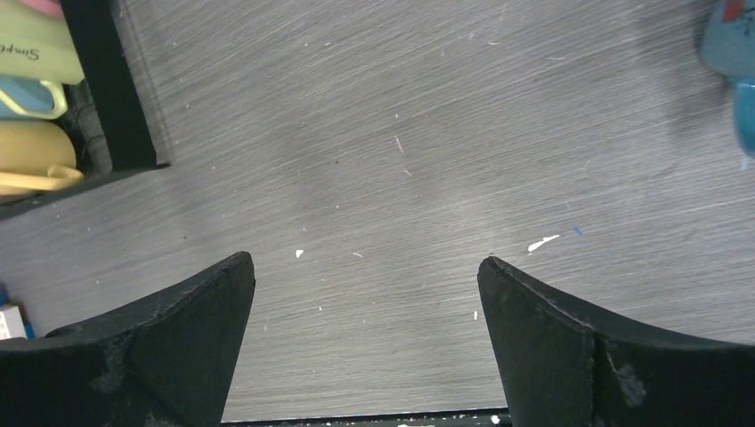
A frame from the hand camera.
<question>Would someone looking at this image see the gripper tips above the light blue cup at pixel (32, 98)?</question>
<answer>No.</answer>
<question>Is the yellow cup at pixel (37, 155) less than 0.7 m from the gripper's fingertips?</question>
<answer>Yes.</answer>
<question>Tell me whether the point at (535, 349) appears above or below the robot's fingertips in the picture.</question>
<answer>Below.</answer>
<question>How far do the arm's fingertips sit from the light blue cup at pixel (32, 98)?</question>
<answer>0.434 m.</answer>
